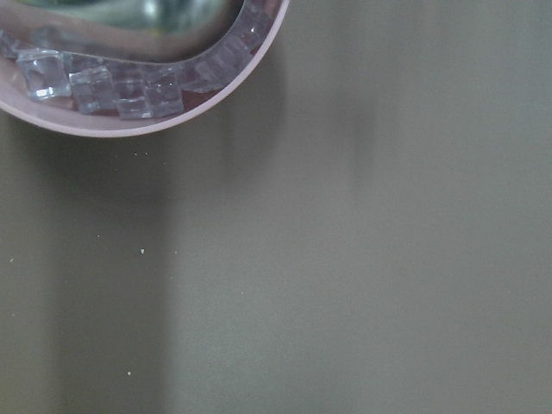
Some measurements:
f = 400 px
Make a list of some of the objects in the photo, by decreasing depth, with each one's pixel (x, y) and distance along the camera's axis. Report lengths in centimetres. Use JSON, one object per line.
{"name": "clear plastic cube", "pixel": [131, 102], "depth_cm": 25.2}
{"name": "clear plastic cube", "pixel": [163, 92], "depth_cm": 25.1}
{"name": "clear plastic cube", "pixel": [92, 90], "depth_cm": 24.7}
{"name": "clear plastic cube", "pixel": [189, 78], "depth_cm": 24.4}
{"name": "clear plastic cube", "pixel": [72, 63], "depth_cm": 23.7}
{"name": "clear plastic cube", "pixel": [9, 47], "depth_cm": 23.6}
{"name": "clear plastic cube", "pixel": [254, 24], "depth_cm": 23.4}
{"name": "clear plastic cube", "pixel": [42, 70], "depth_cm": 23.1}
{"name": "pink bowl", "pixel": [14, 100], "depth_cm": 21.8}

